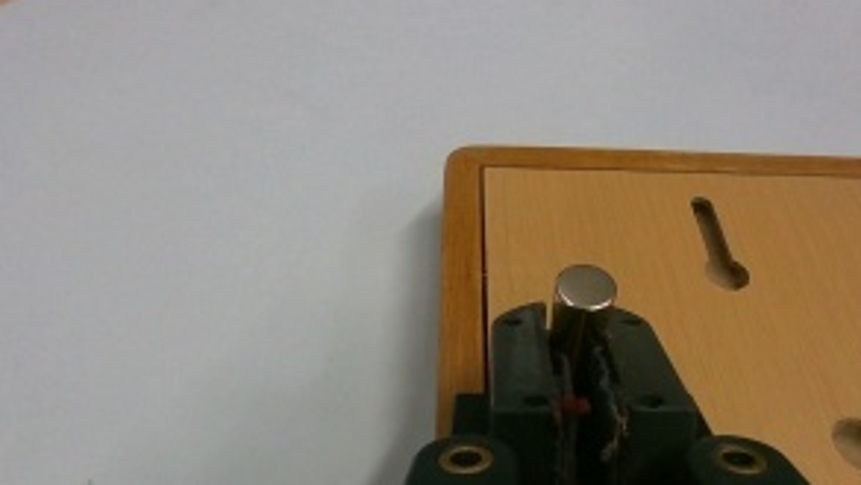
| the small metal cylinder at (586,292) ↔ the wooden board at (856,339) distance | 0.060 m |
| object length the small metal cylinder | 0.015 m |
